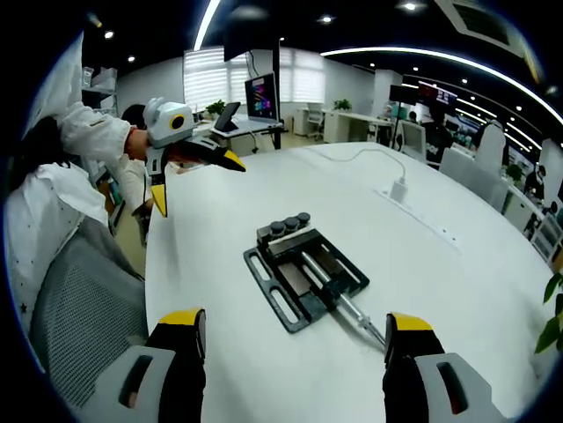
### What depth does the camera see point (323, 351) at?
17.2 centimetres.

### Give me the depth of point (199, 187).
49.3 centimetres.

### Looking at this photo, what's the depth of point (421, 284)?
23.4 centimetres.

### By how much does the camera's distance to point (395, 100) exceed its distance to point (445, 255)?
216.6 centimetres.

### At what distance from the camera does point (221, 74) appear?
304.2 centimetres.

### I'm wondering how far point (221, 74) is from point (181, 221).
452.8 centimetres.

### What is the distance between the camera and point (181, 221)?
36.2 centimetres.

